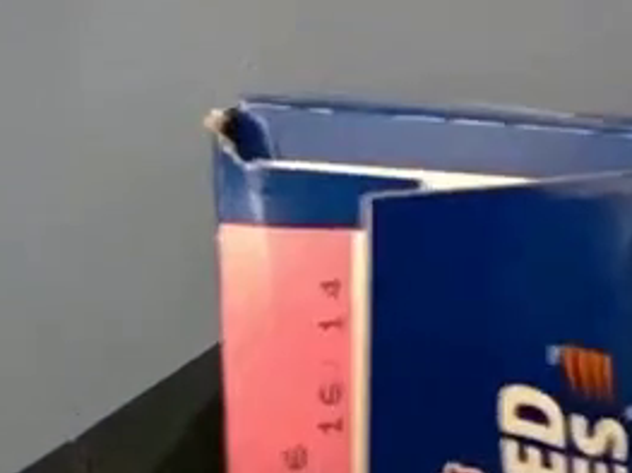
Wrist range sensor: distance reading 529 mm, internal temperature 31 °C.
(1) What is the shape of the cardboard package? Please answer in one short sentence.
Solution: The cardboard package is rectangular.
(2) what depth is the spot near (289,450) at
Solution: 7.1 cm
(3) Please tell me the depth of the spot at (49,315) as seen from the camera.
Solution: 18.3 cm
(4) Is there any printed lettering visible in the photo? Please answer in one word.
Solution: Yes
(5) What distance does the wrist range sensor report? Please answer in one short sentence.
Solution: The wrist range sensor reports a distance of 529 mm.
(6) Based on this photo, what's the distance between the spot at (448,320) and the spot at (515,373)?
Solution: 0.7 cm
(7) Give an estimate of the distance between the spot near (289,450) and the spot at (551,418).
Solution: 2.3 cm
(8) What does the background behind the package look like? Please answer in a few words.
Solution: A plain grey surface, dark at lower left
